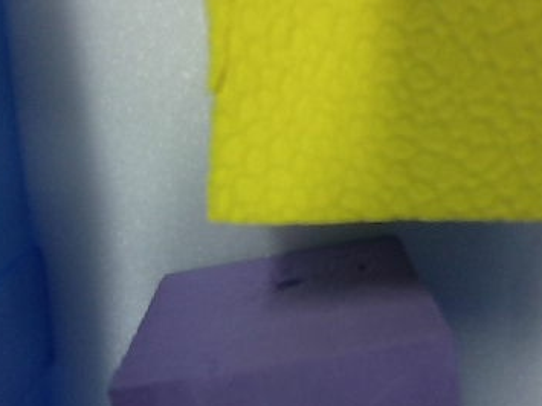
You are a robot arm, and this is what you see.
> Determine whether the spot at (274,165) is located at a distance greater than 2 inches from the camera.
yes
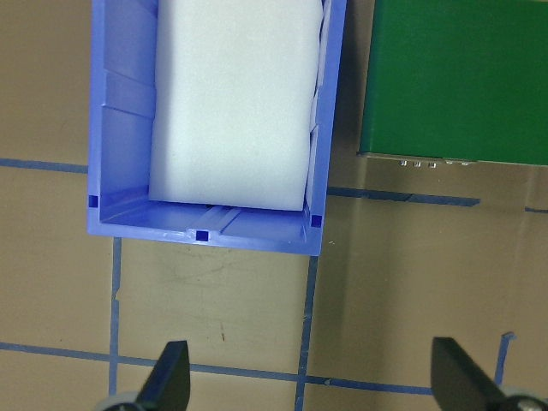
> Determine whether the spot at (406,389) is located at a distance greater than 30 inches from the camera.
no
